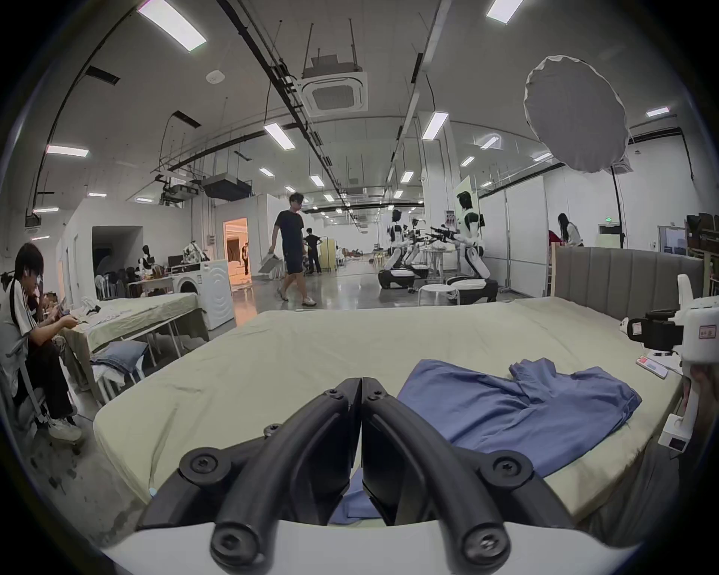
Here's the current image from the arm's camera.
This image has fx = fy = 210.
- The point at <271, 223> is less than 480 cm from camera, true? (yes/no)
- no
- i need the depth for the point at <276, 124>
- roughly 305.5 cm
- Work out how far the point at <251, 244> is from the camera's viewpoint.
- roughly 686.2 cm
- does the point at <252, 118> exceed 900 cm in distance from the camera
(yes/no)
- no
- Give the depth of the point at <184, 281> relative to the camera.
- roughly 200.5 cm
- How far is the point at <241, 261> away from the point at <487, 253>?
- roughly 784.9 cm
